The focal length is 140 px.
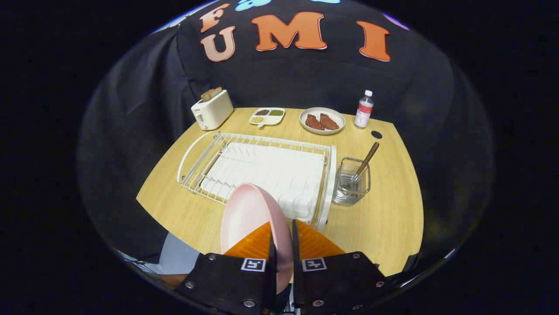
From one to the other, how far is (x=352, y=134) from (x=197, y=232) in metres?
0.65

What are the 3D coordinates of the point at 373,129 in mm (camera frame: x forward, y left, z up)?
(512, -385, 166)

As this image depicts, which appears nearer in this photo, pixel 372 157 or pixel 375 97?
pixel 372 157

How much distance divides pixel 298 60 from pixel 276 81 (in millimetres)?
177

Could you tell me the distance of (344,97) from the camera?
584 millimetres

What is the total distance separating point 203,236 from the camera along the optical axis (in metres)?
0.30

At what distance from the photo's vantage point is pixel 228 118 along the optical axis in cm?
68.3

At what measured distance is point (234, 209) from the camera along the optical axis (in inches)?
8.71

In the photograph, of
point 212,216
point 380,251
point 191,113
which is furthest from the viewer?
point 191,113

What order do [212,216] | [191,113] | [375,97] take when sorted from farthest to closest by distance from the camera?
[191,113]
[375,97]
[212,216]

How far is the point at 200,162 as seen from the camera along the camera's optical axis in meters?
0.41

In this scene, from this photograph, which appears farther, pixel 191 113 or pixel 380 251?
pixel 191 113

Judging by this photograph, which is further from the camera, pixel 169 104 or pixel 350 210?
pixel 169 104

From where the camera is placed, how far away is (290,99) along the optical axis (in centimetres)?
69.3

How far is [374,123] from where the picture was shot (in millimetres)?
538

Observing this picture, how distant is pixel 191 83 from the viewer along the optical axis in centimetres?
72.8

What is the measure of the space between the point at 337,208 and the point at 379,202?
0.420ft

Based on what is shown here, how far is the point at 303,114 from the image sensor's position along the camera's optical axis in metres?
0.59

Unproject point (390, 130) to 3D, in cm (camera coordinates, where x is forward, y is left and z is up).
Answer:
(49.9, -48.4, 17.0)

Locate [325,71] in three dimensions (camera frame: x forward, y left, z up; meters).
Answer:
(0.503, -0.192, 0.477)

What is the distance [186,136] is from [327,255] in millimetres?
792

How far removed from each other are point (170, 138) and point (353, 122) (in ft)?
3.98

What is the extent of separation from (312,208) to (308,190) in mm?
59
